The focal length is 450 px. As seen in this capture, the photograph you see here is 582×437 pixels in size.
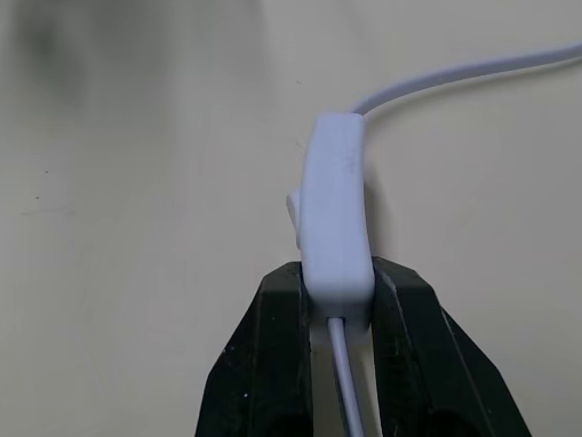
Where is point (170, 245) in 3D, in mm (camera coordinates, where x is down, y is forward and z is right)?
(8, 134, -36)

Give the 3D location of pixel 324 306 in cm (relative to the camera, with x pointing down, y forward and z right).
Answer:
(1.7, 8.5, 0.6)

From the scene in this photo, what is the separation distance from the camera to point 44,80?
0.182m

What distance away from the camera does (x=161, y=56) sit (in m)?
0.186

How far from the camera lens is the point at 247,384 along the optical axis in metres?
0.064

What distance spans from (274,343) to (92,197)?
10.4 cm

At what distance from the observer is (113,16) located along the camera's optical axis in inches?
8.04

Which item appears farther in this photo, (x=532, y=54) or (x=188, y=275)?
(x=532, y=54)

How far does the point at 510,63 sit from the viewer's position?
6.44 inches

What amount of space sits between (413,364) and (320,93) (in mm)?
122

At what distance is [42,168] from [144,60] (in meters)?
0.062

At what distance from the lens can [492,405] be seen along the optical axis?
0.060 meters

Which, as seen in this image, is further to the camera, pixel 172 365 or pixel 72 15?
pixel 72 15

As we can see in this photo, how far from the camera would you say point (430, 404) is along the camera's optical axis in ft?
0.195

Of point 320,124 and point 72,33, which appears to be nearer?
point 320,124

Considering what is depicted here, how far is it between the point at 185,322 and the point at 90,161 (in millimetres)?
72

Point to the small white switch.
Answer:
[340,204]

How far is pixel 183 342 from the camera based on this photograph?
0.385ft
